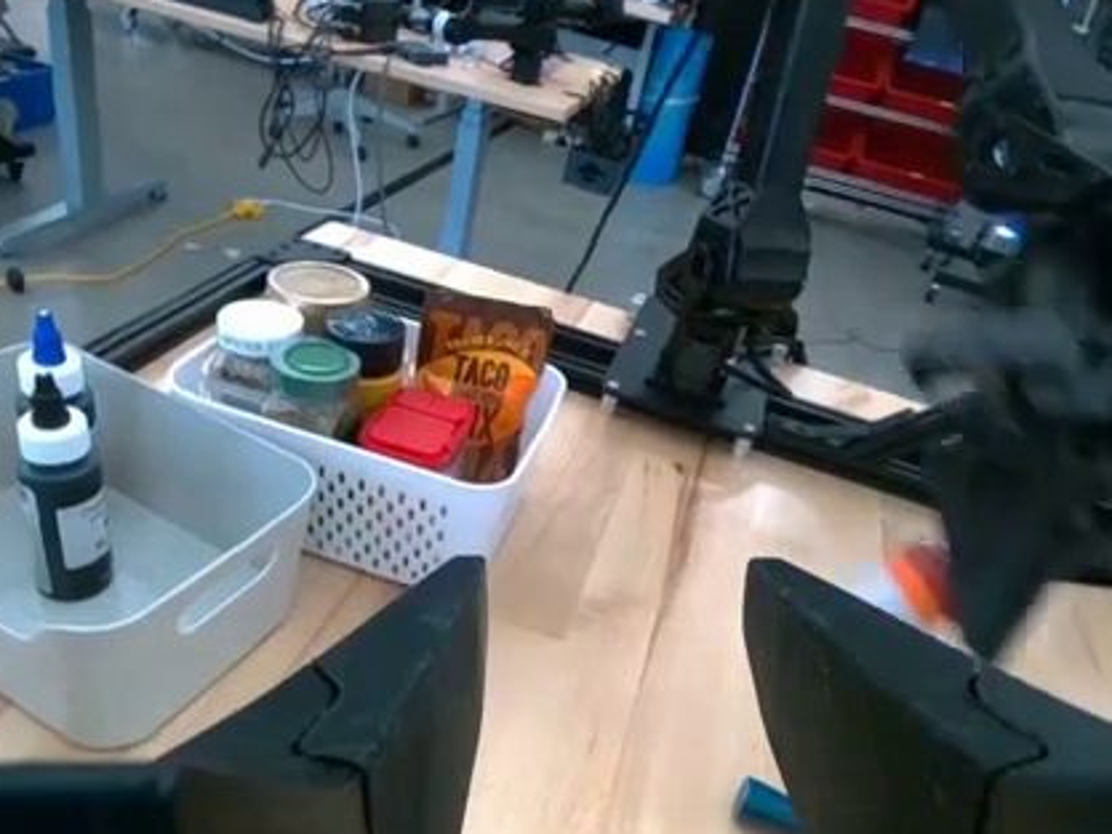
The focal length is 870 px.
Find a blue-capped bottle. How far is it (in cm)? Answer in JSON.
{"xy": [52, 361], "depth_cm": 39.9}
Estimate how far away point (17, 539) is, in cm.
44.2
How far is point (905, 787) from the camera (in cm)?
6.9
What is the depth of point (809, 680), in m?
0.085
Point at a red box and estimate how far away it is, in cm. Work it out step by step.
Position in the image: (905, 153)
Endpoints: (904, 191), (921, 130)
Apparent size = √((921 − 904)² + (191 − 130)²) = 63 px
True size ≈ 29.2 cm
Depth = focal length × true size ÷ apparent size = 870 × 29.2 ÷ 63 = 403.2 cm
